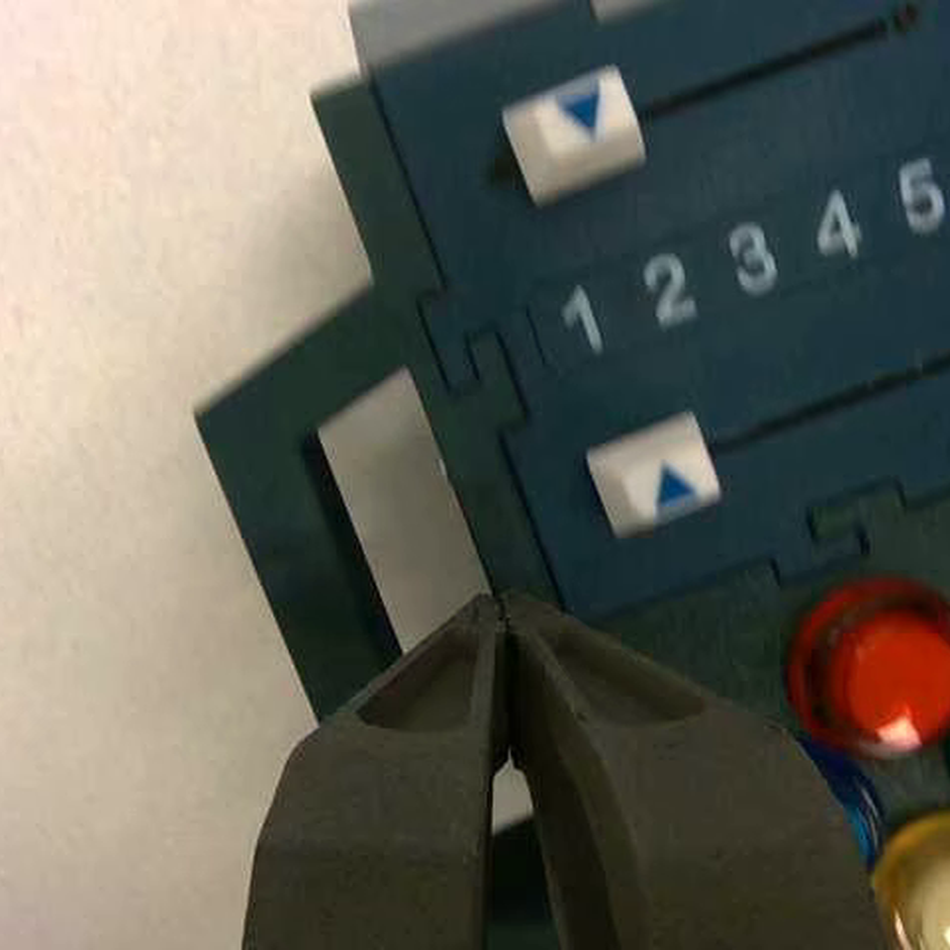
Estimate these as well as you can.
Width-wise, the top switch at (x=572, y=127) comes in at 1.8 centimeters.
